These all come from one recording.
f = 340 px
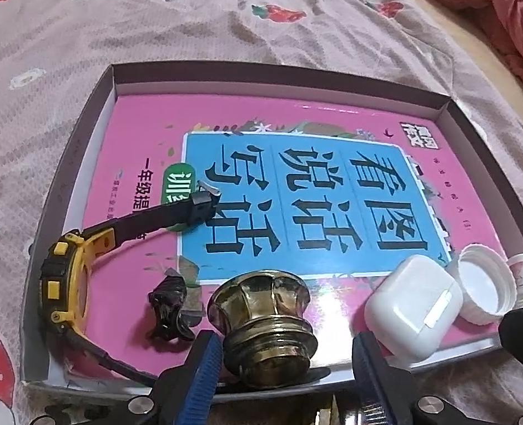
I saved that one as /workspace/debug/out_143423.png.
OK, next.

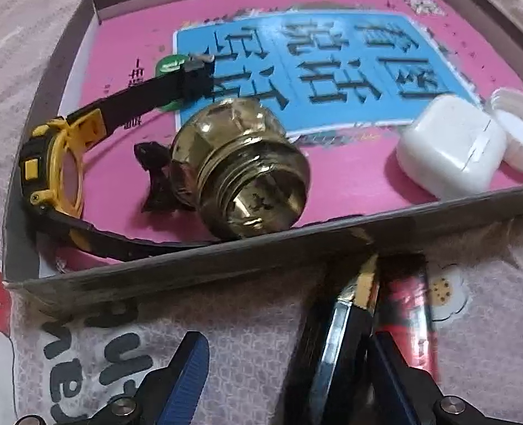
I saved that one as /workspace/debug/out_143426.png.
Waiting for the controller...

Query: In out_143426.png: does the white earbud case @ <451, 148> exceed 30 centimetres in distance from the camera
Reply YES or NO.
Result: NO
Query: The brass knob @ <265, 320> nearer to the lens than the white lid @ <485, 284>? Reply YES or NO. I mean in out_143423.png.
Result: YES
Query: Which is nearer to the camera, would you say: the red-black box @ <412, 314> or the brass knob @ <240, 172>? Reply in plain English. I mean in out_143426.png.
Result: The brass knob, I think.
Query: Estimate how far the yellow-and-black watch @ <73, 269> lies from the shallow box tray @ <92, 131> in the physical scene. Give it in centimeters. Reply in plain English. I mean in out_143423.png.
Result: roughly 11.7 centimetres
